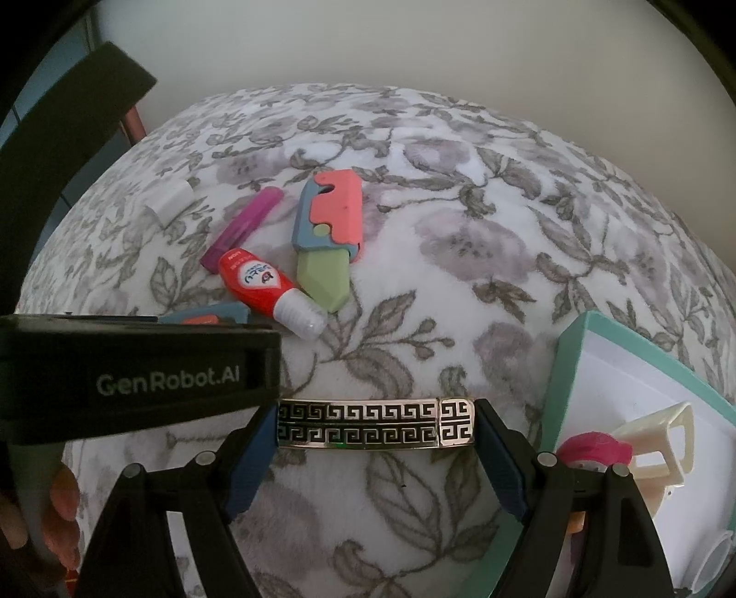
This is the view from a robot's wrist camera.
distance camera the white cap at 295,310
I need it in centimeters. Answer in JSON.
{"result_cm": 13.1}
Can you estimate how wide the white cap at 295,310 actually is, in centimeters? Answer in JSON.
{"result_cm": 1.8}
